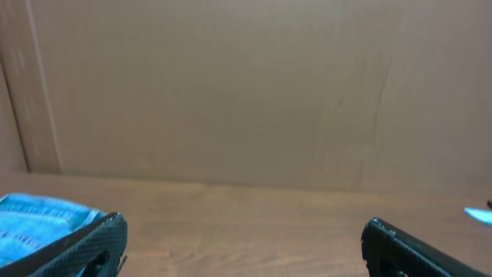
end effector to the fabric near x=38, y=218 axial (m): 0.214
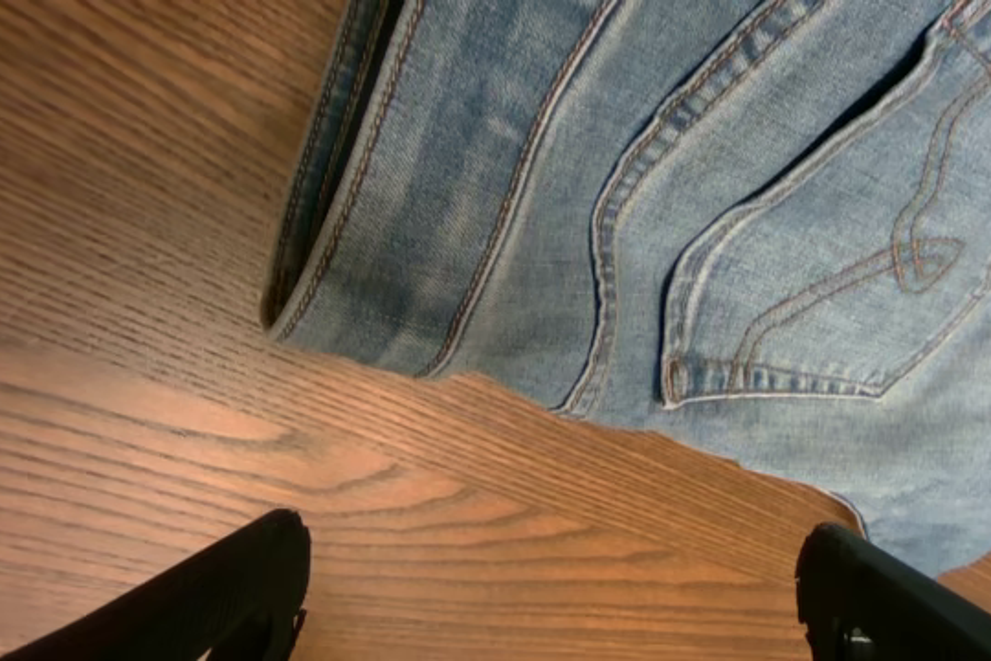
end effector to the fabric near x=749, y=219 axial (m): 0.137
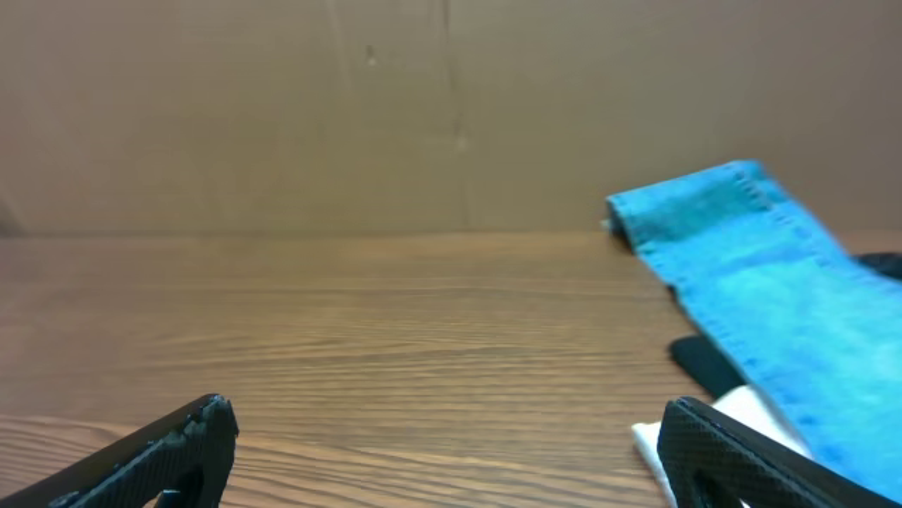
end effector to the fabric near x=797, y=311 axial (m): 0.238
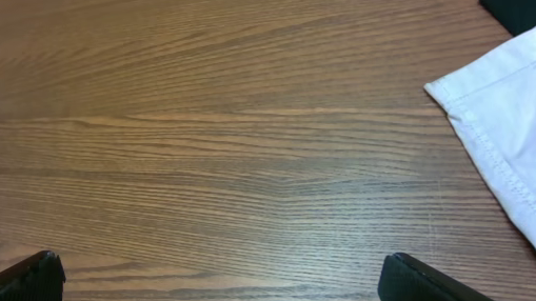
end effector to the fabric near x=499, y=97 axial (m): 0.201
